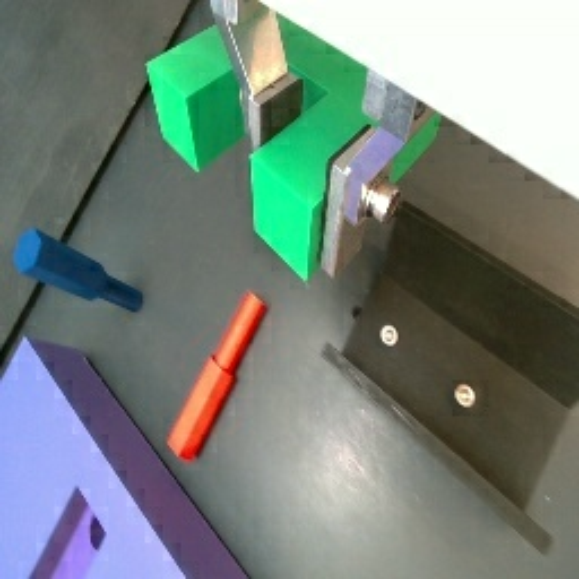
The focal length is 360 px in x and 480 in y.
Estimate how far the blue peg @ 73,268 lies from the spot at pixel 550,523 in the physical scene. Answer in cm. about 30.9 centimetres
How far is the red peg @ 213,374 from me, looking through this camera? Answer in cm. about 24.8 centimetres
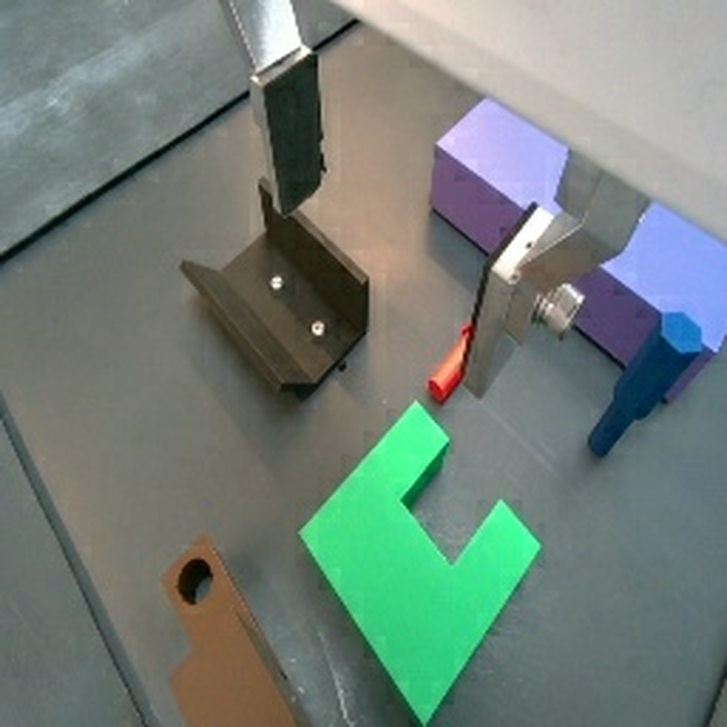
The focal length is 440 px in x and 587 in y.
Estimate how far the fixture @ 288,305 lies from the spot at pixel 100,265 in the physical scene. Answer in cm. about 17.6 centimetres
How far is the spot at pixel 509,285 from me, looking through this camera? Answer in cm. about 10.7 centimetres
